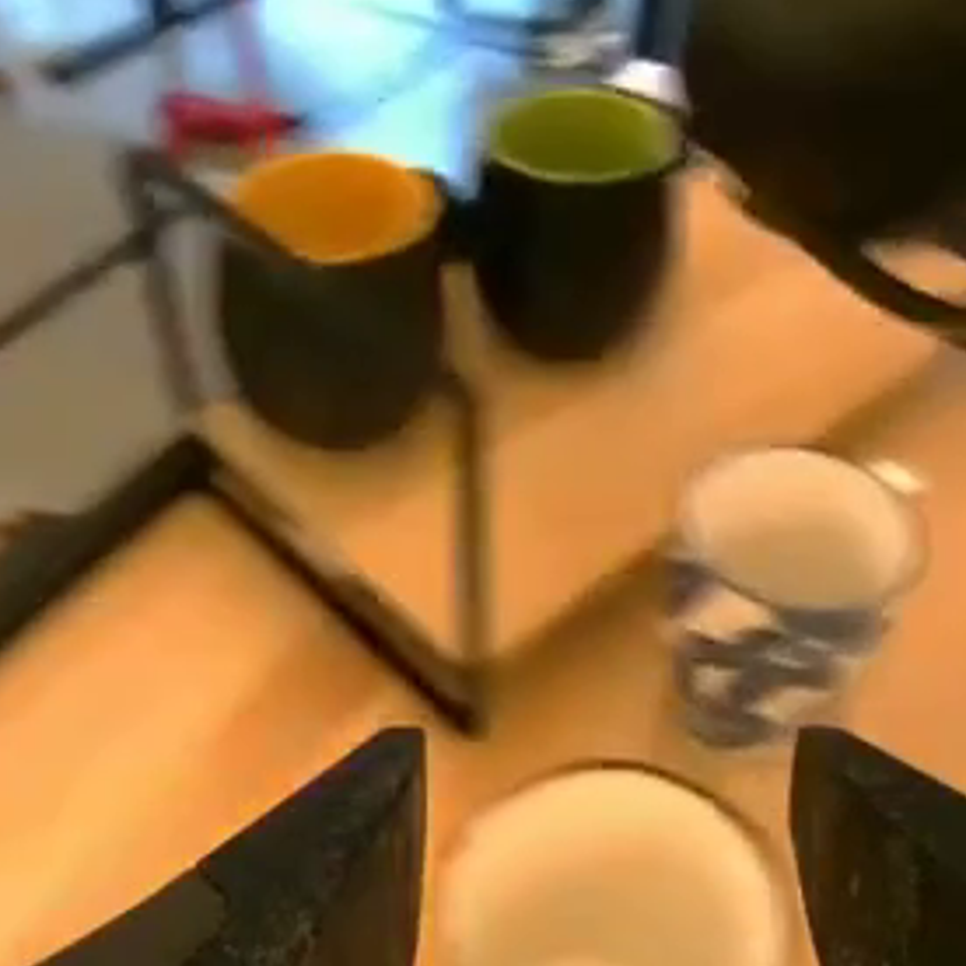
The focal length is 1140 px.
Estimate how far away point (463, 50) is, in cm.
298.4
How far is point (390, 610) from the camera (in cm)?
47.7
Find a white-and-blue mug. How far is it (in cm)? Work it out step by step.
Location: (796, 554)
Endpoints: (670, 598), (901, 598)
Size in the image = 901 - 670 = 231 px
Real size: about 8.1 cm
Distance from the camera = focal length * real size / size in the image = 1140 * 8.1 / 231 = 40.0 cm
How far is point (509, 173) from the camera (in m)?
0.494
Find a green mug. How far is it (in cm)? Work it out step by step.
Location: (572, 222)
Endpoints: (555, 359), (589, 88)
Size in the image = sqrt((589 - 555)^2 + (359 - 88)^2) = 273 px
Real size: about 12.9 cm
Distance from the camera = focal length * real size / size in the image = 1140 * 12.9 / 273 = 53.9 cm
